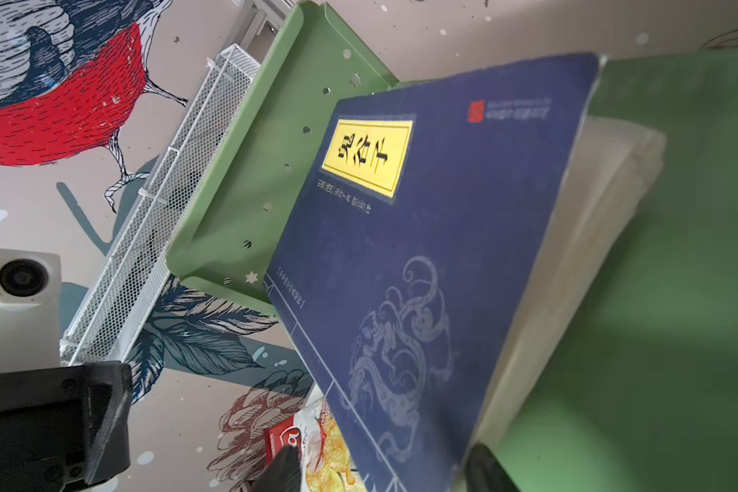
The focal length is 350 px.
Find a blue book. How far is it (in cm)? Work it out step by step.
Pixel: (427, 285)
Endpoints: (335, 416), (543, 58)
Size in the image = sqrt((543 - 335)^2 + (416 - 58)^2) = 414 px
Physical size: about 14.4 cm
Distance = focal length * physical size / size in the image = 350 * 14.4 / 414 = 12.2 cm
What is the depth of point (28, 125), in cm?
41.4
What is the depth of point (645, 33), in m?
0.30
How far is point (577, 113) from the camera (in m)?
0.08
